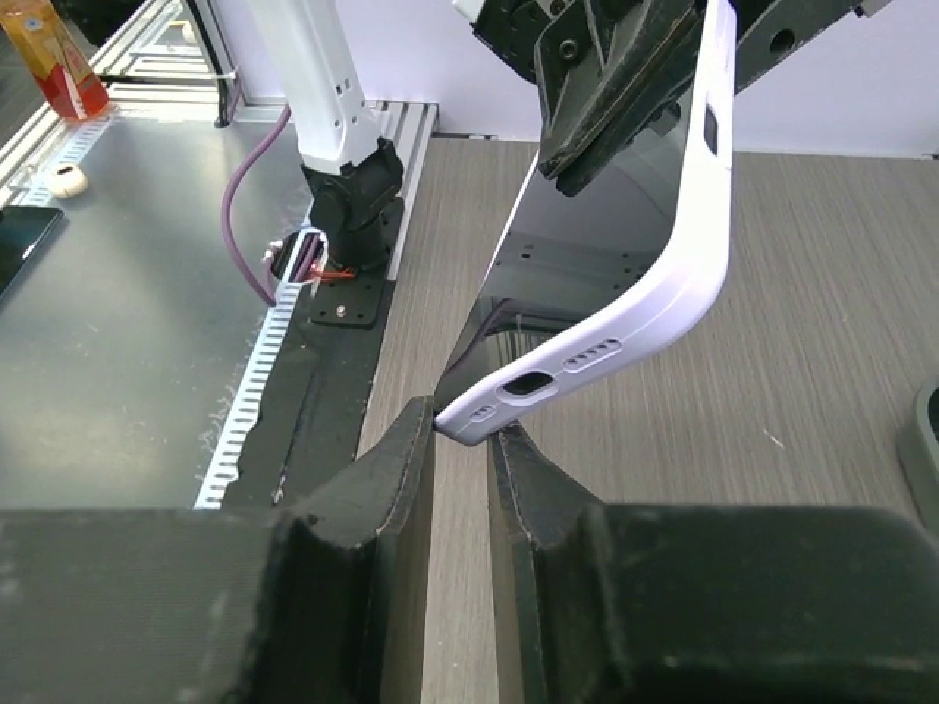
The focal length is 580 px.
What's the distance from the claw tips to the case at (690, 250)?
7.9 cm

